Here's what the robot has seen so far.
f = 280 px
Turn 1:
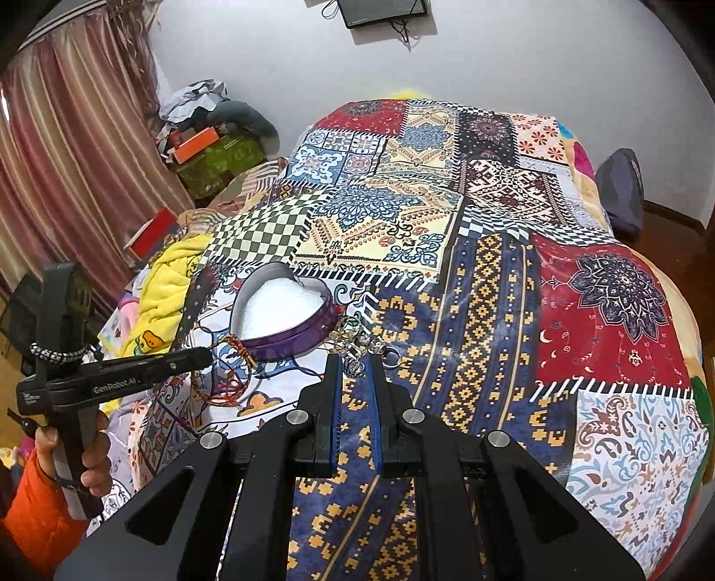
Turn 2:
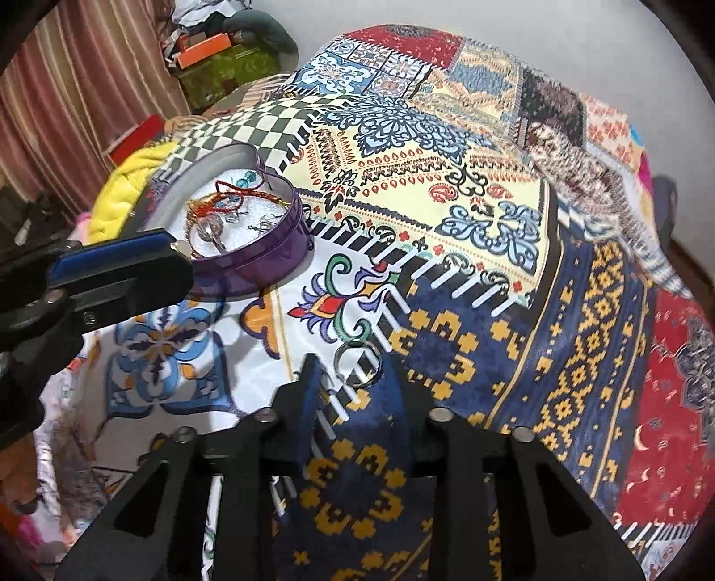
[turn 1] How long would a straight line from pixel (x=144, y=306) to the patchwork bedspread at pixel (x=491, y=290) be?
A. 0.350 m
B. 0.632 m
B. 0.632 m
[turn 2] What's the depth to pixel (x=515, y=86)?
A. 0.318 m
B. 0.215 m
A. 0.318 m
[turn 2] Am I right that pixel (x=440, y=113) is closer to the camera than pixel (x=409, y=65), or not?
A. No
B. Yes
B. Yes
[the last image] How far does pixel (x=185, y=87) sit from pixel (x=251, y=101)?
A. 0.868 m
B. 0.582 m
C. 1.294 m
A. 0.868 m
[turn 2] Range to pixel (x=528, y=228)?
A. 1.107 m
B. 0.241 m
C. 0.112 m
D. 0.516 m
C. 0.112 m
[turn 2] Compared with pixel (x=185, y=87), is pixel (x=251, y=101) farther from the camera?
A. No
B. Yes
A. No
